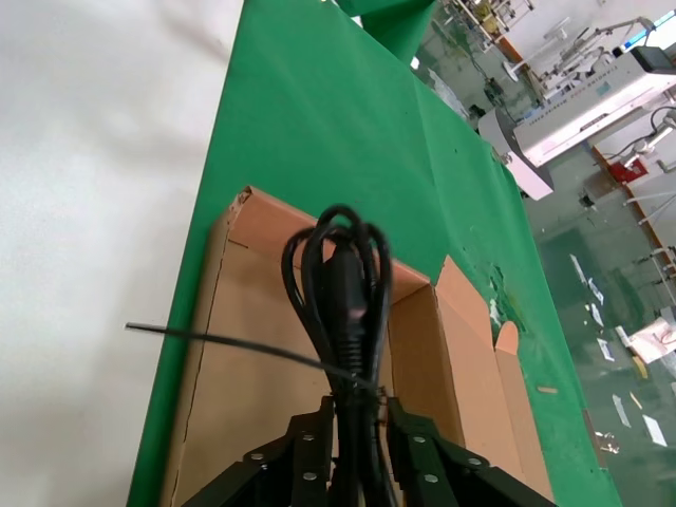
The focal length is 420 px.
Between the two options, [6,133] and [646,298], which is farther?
[646,298]

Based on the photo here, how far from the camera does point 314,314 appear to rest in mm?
153

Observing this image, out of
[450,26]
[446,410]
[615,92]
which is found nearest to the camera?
[446,410]

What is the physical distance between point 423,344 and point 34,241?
10.31 inches

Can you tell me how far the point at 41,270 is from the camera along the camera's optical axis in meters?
0.195

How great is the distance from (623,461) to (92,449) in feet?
10.138

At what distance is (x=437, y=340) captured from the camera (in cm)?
32.1

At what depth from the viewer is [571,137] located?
273.3cm

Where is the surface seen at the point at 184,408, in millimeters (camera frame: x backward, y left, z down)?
(-189, 72, 70)

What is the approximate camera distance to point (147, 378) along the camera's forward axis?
20.5 centimetres

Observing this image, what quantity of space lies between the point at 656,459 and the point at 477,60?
12.512 ft

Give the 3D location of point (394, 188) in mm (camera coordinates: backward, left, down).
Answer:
(-486, -64, -80)

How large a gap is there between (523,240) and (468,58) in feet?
13.476

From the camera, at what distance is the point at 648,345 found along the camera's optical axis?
10.851 ft

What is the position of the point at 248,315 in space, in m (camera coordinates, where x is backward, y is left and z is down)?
(-0.271, 0.060, 0.039)

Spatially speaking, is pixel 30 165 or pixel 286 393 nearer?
pixel 30 165

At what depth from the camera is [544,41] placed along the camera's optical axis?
15.615ft

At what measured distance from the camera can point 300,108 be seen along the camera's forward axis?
0.426 metres

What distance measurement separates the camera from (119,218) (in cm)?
23.5

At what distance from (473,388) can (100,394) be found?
0.277 meters

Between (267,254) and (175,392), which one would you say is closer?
(175,392)

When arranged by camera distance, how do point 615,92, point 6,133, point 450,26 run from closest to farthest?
1. point 6,133
2. point 615,92
3. point 450,26

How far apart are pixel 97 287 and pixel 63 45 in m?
0.167
